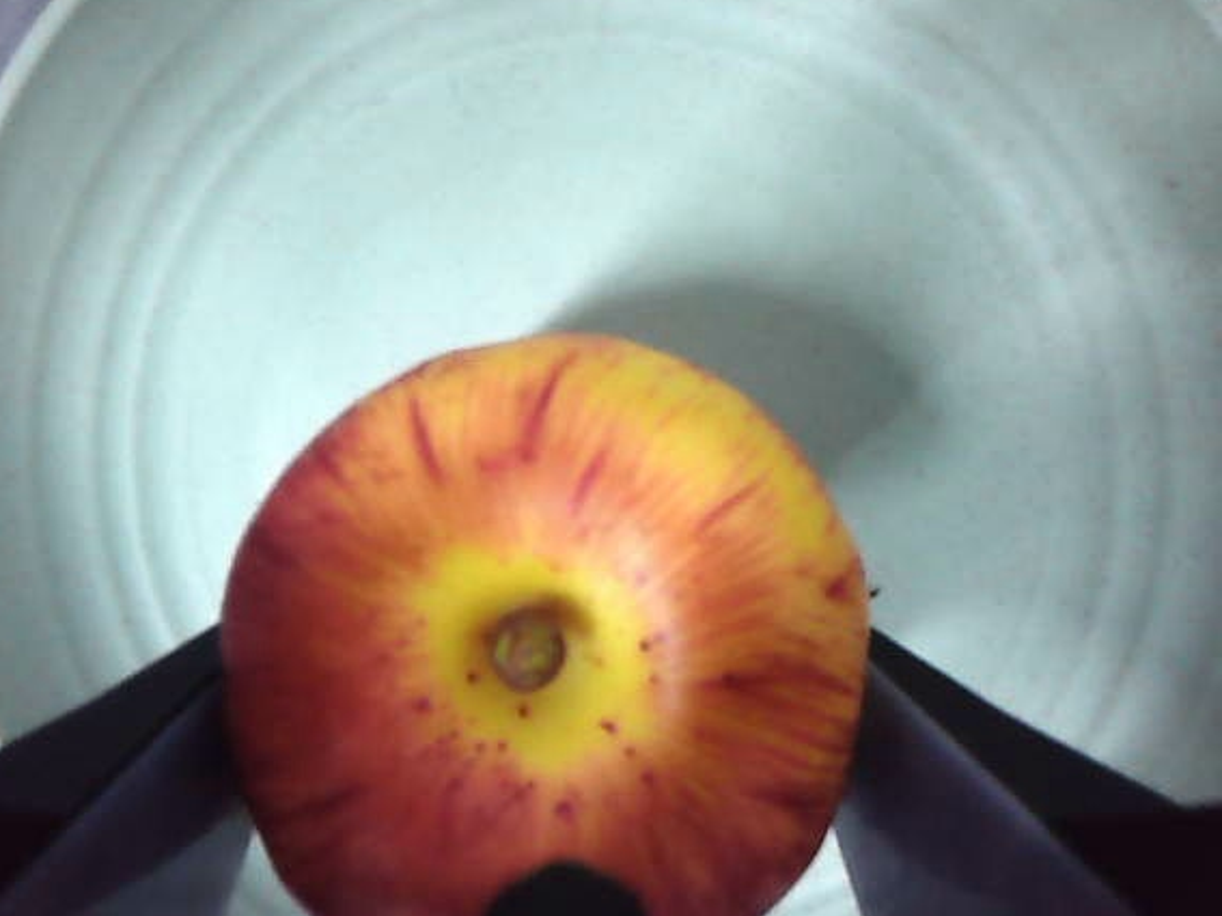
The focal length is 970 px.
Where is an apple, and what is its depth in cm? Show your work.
Location: (544, 621)
Edge pixels: (223, 642), (865, 642)
Size in pixels = 865 − 223 = 642 px
Real size ≈ 6.6 cm
Distance = focal length × real size ÷ size in pixels = 970 × 6.6 ÷ 642 = 10.0 cm
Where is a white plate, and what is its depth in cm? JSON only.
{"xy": [889, 169], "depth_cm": 13.9}
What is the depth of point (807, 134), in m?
0.14
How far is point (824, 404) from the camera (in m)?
0.14
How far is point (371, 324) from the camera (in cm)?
15.6
